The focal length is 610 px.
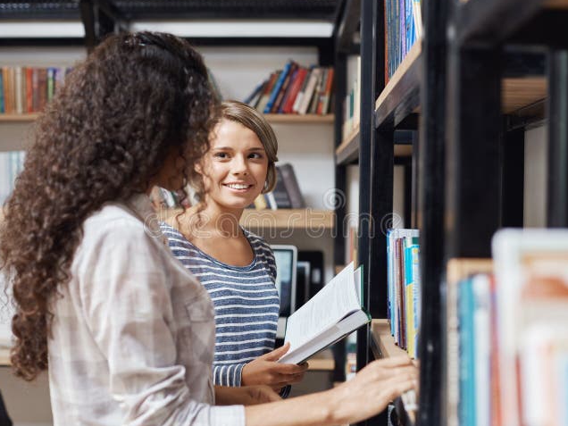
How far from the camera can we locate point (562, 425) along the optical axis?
38 centimetres

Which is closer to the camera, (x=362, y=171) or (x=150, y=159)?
(x=150, y=159)

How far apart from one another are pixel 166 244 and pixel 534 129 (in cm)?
84

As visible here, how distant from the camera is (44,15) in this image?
112 inches

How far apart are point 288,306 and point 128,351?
195 centimetres

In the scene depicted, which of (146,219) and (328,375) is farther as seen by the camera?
(328,375)

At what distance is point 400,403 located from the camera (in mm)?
904

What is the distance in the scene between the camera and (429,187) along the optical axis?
0.70 m

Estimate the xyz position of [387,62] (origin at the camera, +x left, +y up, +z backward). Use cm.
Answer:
(-23, 33, -135)

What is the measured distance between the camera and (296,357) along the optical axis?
112 cm

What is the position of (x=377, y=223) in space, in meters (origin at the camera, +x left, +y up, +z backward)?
(-0.21, -0.02, -1.36)

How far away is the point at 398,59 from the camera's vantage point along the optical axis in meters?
1.18

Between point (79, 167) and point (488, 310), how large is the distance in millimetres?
609

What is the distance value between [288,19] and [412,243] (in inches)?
78.1

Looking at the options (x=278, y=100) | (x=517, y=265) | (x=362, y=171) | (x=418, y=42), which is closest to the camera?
(x=517, y=265)

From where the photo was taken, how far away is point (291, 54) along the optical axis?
3.05m

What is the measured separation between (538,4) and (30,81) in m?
2.71

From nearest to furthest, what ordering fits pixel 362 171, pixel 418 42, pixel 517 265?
1. pixel 517 265
2. pixel 418 42
3. pixel 362 171

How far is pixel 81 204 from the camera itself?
85cm

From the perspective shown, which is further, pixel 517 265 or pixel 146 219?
pixel 146 219

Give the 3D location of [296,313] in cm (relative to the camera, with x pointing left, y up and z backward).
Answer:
(-3, -24, -142)

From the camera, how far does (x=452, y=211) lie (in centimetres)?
61

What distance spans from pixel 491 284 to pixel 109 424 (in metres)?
0.62
